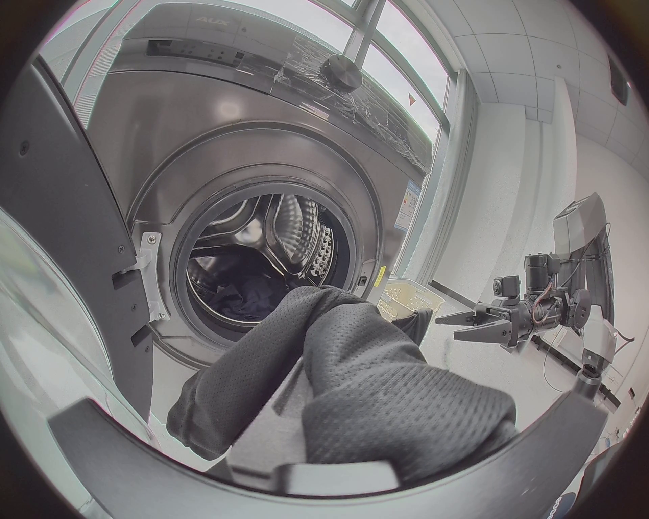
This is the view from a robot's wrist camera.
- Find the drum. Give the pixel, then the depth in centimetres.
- <260, 264>, 55.4 cm
